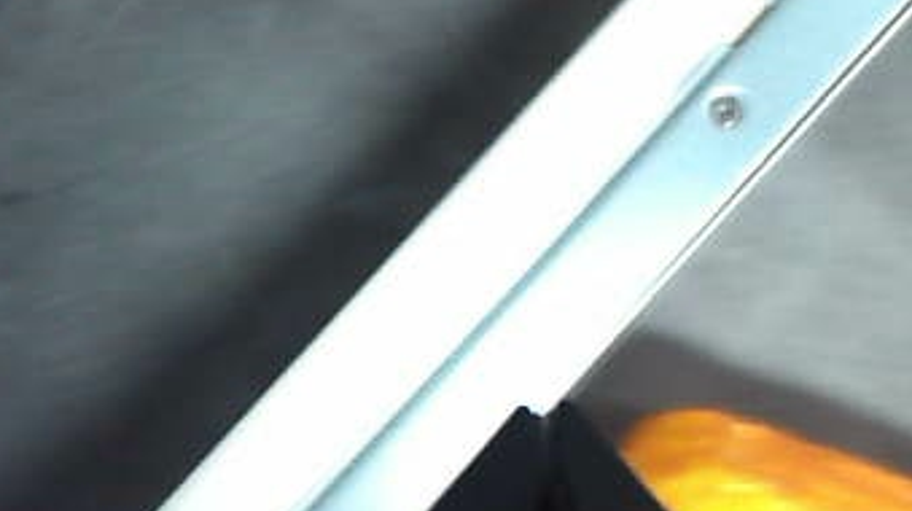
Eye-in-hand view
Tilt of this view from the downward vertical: 9 deg
